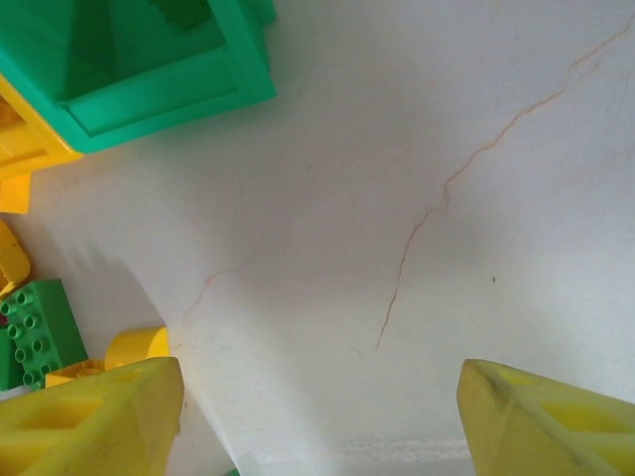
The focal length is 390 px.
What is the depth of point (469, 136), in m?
0.184
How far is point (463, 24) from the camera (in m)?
0.185
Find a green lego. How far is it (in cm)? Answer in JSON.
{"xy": [43, 327], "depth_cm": 24.1}
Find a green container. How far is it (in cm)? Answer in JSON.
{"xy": [115, 71], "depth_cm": 24.1}
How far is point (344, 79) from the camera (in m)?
0.203
